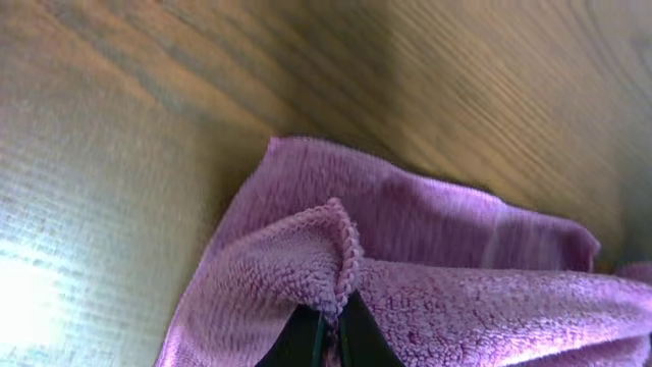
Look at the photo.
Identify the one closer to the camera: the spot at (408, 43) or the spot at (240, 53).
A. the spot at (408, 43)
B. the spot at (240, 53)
B
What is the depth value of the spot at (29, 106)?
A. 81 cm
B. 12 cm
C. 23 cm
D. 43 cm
B
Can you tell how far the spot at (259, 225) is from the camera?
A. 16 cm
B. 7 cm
A
